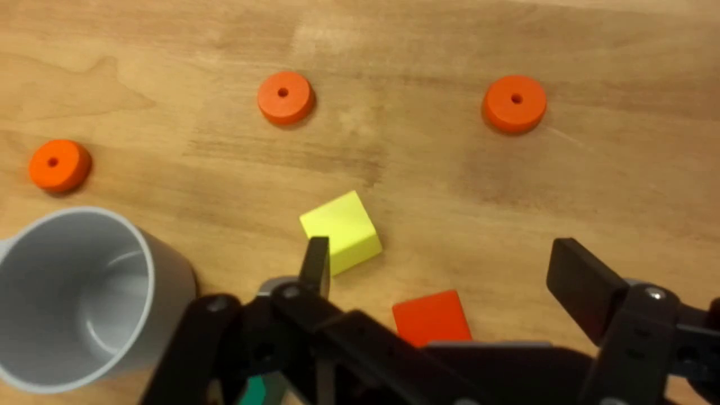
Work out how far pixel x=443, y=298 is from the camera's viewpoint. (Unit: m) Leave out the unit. 0.20
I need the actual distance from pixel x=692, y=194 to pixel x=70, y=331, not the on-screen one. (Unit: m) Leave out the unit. 0.36
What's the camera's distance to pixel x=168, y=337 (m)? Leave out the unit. 0.22
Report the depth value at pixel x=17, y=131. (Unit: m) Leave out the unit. 0.30
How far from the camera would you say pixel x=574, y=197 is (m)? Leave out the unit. 0.24
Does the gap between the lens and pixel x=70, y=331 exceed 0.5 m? No.
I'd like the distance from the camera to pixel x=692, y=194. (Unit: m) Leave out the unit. 0.23
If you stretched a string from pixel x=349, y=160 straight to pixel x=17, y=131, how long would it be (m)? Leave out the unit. 0.24
